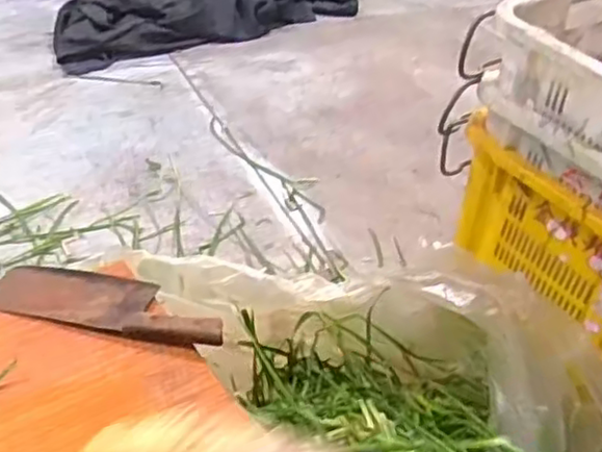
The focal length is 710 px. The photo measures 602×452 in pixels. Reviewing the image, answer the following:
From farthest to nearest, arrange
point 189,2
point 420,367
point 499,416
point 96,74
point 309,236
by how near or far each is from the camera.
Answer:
point 189,2, point 96,74, point 309,236, point 420,367, point 499,416

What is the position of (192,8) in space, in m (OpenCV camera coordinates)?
(-0.349, -0.700, 2.275)

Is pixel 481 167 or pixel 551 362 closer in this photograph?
pixel 551 362

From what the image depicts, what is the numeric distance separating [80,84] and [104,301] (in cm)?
125.3

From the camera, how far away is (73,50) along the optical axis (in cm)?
203.3

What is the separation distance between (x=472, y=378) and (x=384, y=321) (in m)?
0.20

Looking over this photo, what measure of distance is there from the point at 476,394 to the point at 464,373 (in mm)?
53

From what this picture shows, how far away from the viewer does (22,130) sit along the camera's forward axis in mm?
1705

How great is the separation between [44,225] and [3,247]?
3.67 inches

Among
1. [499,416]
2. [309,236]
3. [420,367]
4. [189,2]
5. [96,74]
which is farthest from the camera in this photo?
[189,2]

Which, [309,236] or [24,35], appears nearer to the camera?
[309,236]

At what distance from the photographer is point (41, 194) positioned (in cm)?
151.0

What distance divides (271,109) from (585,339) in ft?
3.87

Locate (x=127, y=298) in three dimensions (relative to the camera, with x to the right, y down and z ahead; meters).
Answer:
(-0.203, 0.084, 0.821)

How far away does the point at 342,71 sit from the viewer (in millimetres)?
2202

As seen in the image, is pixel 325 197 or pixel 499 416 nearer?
pixel 499 416

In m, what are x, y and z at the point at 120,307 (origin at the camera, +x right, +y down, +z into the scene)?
(-0.208, 0.094, 0.807)

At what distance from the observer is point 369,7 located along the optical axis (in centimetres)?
274.1

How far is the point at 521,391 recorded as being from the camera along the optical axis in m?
0.95

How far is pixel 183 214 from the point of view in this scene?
1515 mm

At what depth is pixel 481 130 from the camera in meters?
1.16

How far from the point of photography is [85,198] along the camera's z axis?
1.51 m

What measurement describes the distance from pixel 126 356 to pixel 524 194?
66.6cm
